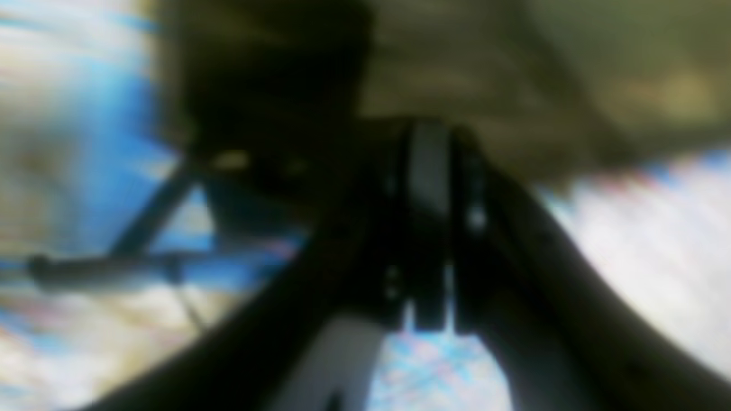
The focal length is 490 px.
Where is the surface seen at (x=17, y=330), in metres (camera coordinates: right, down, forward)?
(-0.111, 0.040, 0.180)

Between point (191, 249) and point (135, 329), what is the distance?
3.8cm

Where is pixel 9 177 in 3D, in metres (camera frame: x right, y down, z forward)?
(-0.100, -0.008, 0.156)

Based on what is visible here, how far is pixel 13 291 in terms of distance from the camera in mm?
173

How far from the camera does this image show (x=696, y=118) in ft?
0.576

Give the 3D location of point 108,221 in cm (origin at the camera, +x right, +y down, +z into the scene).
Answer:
(-7.8, 0.4, 16.6)

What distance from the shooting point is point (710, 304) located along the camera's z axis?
0.228 m

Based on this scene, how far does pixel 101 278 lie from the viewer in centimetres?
17.5

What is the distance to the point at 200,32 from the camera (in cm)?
13.4

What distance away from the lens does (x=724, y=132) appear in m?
0.181

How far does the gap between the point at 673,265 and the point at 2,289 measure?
0.256 metres

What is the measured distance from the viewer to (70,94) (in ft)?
0.483

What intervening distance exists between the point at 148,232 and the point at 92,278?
0.024 m

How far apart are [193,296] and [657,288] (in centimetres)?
19.8

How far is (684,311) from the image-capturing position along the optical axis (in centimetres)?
22.6

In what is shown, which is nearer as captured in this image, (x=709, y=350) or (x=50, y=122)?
(x=50, y=122)

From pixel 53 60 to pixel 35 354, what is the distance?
0.332 ft

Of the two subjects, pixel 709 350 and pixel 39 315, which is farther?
pixel 709 350

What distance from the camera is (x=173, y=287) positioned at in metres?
0.180

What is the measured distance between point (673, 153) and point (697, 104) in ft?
0.069
